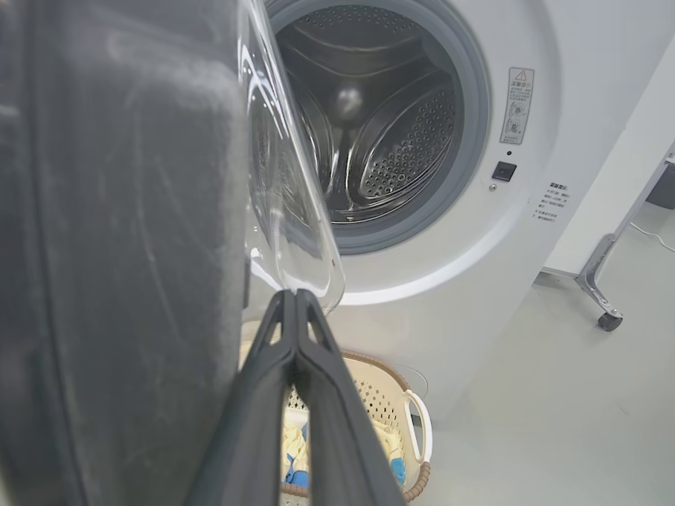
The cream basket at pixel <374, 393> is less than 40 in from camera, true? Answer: yes
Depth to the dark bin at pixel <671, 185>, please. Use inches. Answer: 102.4 in
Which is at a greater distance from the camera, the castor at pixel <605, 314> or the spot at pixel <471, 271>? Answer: the castor at pixel <605, 314>
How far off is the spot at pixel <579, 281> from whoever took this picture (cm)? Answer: 126.5 cm
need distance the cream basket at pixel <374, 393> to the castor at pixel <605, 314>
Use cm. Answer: 90.3 cm
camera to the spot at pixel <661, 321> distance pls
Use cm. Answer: 127.2 cm
